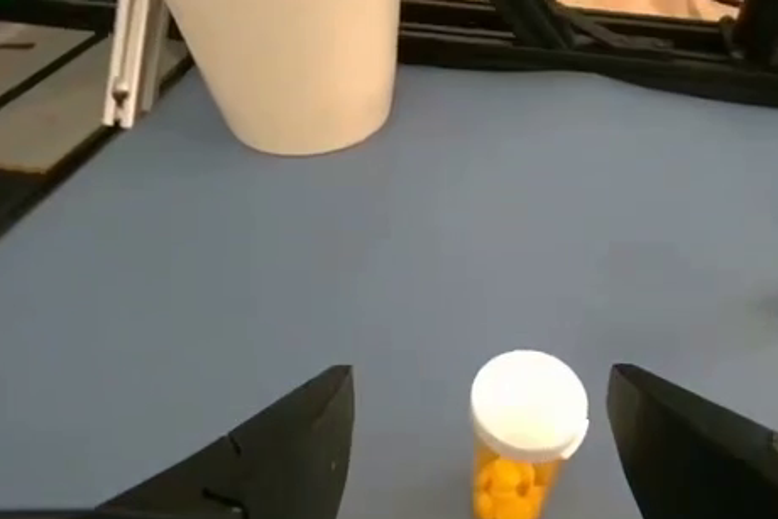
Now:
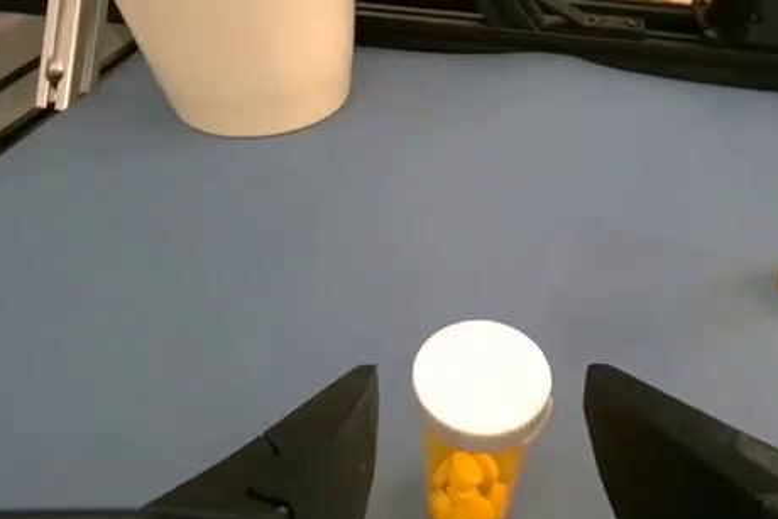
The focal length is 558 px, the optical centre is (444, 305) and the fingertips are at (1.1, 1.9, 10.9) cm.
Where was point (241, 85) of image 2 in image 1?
[292, 107]
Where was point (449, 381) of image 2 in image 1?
[497, 400]
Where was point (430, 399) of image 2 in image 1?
[482, 414]
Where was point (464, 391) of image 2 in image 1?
[510, 409]
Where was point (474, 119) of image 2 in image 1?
[509, 138]
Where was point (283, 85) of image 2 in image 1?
[329, 103]
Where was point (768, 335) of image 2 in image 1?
out of view
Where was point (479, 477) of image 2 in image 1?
[517, 480]
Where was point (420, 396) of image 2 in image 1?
[475, 411]
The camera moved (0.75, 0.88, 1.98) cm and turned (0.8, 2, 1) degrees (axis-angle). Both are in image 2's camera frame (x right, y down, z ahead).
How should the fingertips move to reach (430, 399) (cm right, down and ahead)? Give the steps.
Match in image 1: (482, 414)
Lens distortion: small
Corrected for the turn = (482, 414) rotated by (-0.8, -2, -1) degrees = (465, 421)
Shift in x = 465 - 430 = 35 px
Pixels from centre = 465 - 444 = 21 px
Depth = (focal length * move right - pixels from centre * move ahead) / shift = (558 * 0.75 - 21 * 1.98) / 35 = (418.5 - 41.58) / 35 = 376.92 / 35 = 10.8 cm
Right of the camera = (x - centre x) * depth / focal length = (430 - 444) * 10.8 / 558 = -0.3 cm
Down from the camera = (y - centre y) * depth / focal length = (399 - 305) * 10.8 / 558 = 1.8 cm
From the fingertips = (right, down, depth) - fingertips = (-0.3, 1.8, 10.8) - (1.1, 1.9, 10.9) = (-1.4, -0.1, -0.1) cm
If I closed now, would that point be between the fingertips? yes
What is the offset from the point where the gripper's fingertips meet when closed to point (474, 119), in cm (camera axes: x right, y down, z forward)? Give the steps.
Match in image 1: (509, 138)
Lens distortion: small
Corrected for the turn = (509, 138) rotated by (-0.8, -2, -1) degrees = (486, 146)
Shift in y = 146 - 119 = 27 px
Pixels from centre = 146 - 305 = -159 px
Depth = (focal length * move down - pixels from centre * move ahead) / shift = (558 * 0.88 - (-159) * 1.98) / 27 = (491.04 - (-314.82)) / 27 = 805.86 / 27 = 29.8 cm
Right of the camera = (x - centre x) * depth / focal length = (474 - 444) * 29.8 / 558 = 1.6 cm
Down from the camera = (y - centre y) * depth / focal length = (119 - 305) * 29.8 / 558 = -9.9 cm
From the fingertips = (right, down, depth) - fingertips = (1.6, -9.9, 29.8) - (1.1, 1.9, 10.9) = (0.5, -11.8, 18.9) cm
If I closed now, would that point be between the fingertips? no
